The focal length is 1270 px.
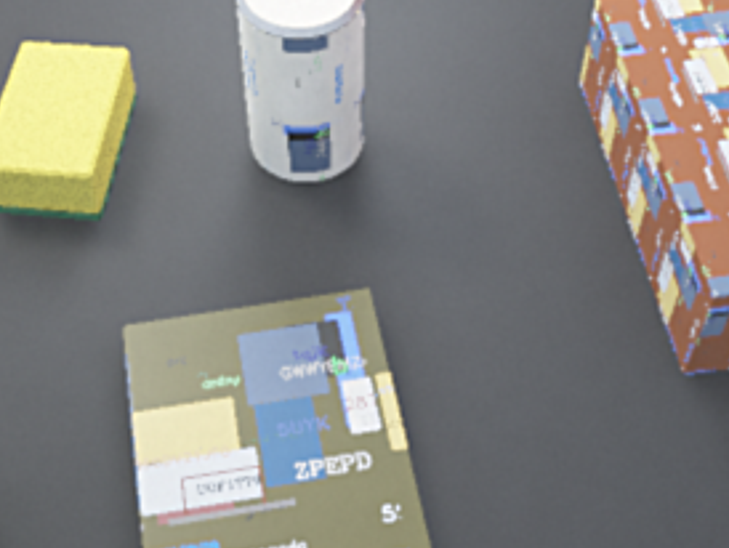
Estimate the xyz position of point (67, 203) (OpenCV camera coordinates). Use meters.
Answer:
(-0.166, -0.040, 0.703)

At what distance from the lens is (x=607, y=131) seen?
28.91 inches

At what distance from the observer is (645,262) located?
69.7 cm

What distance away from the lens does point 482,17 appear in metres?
0.813

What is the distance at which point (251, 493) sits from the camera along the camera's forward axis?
1.955 feet

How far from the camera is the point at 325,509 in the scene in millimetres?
592

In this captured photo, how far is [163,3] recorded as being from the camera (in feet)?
2.688

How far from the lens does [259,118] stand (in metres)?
0.699

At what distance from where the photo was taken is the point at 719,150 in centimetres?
65.4

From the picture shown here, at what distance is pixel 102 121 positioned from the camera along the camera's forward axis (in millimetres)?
704
